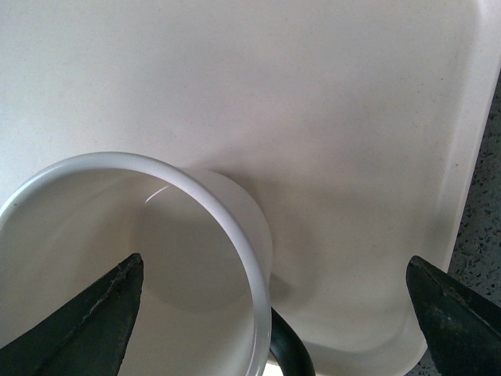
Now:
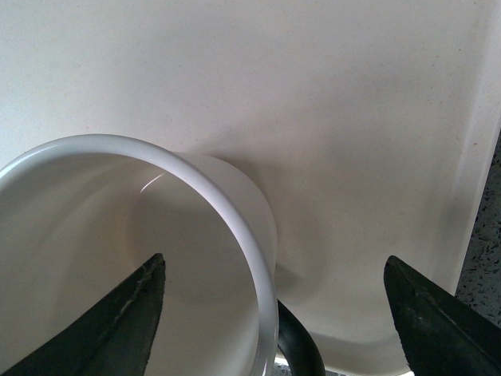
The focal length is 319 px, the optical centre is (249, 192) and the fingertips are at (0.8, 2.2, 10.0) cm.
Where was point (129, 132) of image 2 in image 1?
[135, 148]
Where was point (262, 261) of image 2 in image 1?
[257, 268]
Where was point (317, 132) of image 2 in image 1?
[311, 150]
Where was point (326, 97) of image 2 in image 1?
[320, 119]
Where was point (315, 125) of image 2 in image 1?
[309, 144]
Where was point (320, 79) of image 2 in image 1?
[314, 102]
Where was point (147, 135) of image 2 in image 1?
[152, 150]
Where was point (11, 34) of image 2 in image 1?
[28, 53]
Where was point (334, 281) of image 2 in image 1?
[326, 291]
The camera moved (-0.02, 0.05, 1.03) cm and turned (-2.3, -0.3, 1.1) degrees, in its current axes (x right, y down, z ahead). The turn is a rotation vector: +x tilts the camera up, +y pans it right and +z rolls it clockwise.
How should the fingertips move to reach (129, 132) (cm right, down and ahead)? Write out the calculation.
Same point in image 1: (135, 148)
Lens distortion: small
Without the rotation = (135, 148) rotated by (2.3, 0.3, -1.1) degrees = (135, 137)
Disparity in x = 135 - 129 = 6 px, too small to triangulate
Estimated depth ~ 16.5 cm
Right of the camera = (x - centre x) * depth / focal length = (129 - 249) * 16.5 / 319 = -6.2 cm
Down from the camera = (y - centre y) * depth / focal length = (132 - 192) * 16.5 / 319 = -3.1 cm
Offset = (right, down, depth) - fingertips = (-6.2, -3.1, 16.5) - (0.8, 2.2, 10.0) = (-7.0, -5.3, 6.5) cm
Between the fingers? no
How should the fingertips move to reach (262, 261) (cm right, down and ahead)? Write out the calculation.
Same point in image 1: (257, 268)
Lens distortion: small
Without the rotation = (257, 268) rotated by (2.3, 0.3, -1.1) degrees = (260, 254)
Disparity in y = 254 - 261 = -7 px, too small to triangulate
Estimated depth ~ 7.6 cm
Right of the camera = (x - centre x) * depth / focal length = (262 - 249) * 7.6 / 319 = 0.3 cm
Down from the camera = (y - centre y) * depth / focal length = (261 - 192) * 7.6 / 319 = 1.6 cm
Offset = (right, down, depth) - fingertips = (0.3, 1.6, 7.6) - (0.8, 2.2, 10.0) = (-0.5, -0.6, -2.4) cm
Between the fingers? maybe
